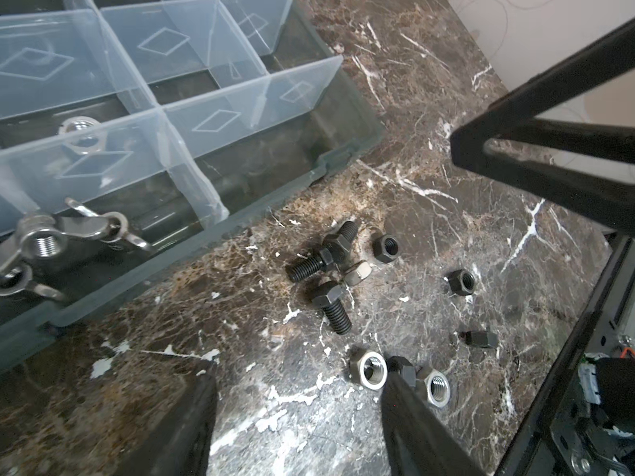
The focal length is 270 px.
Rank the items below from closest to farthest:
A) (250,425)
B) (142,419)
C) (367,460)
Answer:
(142,419)
(250,425)
(367,460)

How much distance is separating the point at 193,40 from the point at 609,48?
0.214 metres

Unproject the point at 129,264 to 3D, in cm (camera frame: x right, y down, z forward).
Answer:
(-11.4, 1.5, 15.3)

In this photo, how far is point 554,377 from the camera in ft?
0.949

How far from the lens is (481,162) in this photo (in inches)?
4.78

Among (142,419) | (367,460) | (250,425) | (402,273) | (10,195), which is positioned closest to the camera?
(10,195)

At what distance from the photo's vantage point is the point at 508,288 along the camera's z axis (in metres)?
0.305

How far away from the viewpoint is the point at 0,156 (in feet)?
0.311

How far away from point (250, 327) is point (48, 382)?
4.11 inches

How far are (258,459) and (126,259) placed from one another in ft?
0.448

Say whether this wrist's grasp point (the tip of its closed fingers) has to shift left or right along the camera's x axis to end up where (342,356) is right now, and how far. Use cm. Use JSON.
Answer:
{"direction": "right", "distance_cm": 2.5}

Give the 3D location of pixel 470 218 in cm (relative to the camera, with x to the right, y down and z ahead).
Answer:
(17.0, -2.0, 31.4)

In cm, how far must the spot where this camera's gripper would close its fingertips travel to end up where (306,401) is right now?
9.7

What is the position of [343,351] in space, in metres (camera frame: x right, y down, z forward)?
(0.018, 0.078, 0.199)

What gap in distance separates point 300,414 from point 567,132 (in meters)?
0.207

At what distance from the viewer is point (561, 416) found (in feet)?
0.859

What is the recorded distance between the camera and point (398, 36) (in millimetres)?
368

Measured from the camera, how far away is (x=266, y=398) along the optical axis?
6.57 inches

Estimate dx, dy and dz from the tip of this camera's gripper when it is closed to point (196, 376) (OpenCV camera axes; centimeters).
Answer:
(-6.5, 2.7, 5.8)

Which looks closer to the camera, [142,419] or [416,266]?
[142,419]

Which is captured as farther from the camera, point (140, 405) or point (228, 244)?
point (228, 244)

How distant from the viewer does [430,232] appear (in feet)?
0.914

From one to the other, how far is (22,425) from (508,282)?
0.399 m

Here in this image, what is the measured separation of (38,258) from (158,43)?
14.1 centimetres

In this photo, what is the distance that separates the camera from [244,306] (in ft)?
0.581

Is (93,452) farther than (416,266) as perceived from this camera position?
No

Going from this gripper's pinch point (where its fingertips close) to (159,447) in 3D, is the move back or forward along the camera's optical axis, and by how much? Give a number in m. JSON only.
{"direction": "back", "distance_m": 0.034}
